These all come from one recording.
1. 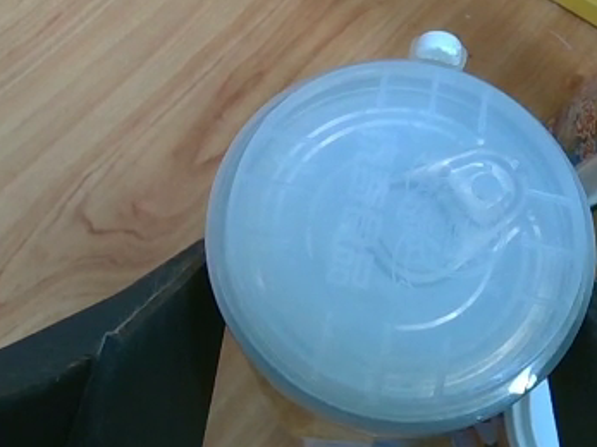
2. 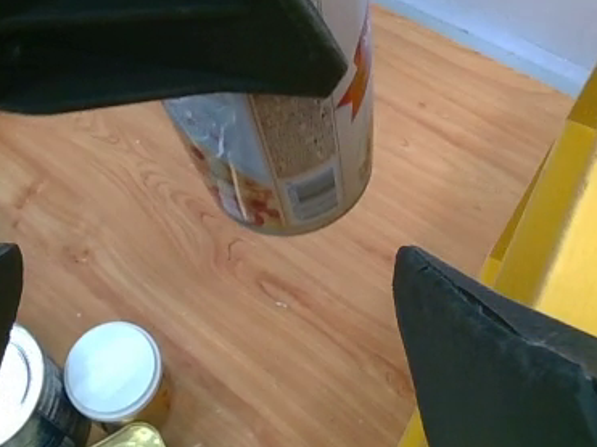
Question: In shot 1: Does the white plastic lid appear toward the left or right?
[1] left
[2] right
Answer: 2

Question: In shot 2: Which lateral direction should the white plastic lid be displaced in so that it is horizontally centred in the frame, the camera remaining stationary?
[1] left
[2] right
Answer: 2

